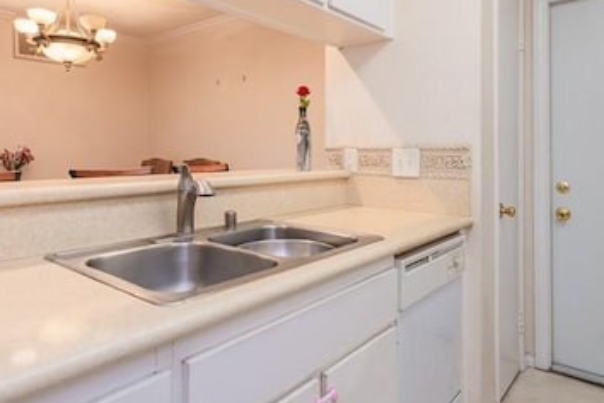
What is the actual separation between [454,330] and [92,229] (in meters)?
1.43

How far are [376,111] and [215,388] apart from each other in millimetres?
1614

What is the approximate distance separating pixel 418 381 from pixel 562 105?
1.69 m

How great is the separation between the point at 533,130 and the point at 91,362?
247cm

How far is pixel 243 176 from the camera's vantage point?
1639 millimetres

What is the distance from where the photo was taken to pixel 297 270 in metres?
1.02

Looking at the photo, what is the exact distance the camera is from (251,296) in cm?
85

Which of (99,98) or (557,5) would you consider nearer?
(557,5)

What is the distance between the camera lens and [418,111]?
2004 millimetres

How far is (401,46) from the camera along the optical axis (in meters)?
2.03

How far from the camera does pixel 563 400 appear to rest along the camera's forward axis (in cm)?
231

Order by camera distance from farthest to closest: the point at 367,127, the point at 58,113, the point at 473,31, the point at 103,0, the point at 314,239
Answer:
the point at 58,113
the point at 103,0
the point at 367,127
the point at 473,31
the point at 314,239

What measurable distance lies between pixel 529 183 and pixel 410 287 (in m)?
1.39

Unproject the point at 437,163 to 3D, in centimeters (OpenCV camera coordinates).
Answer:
(58, -18, 197)

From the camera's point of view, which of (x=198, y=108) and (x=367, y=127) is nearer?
(x=367, y=127)

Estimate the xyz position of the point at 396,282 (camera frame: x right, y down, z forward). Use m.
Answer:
(0.28, 0.24, 1.40)

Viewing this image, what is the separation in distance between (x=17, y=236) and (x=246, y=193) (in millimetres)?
804

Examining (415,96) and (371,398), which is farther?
(415,96)

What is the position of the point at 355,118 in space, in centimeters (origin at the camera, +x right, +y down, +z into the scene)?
(26, -43, 220)

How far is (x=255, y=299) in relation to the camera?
33.5 inches

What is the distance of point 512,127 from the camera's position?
2278mm

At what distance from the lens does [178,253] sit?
1262mm

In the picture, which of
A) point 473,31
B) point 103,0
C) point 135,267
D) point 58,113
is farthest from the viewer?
point 58,113
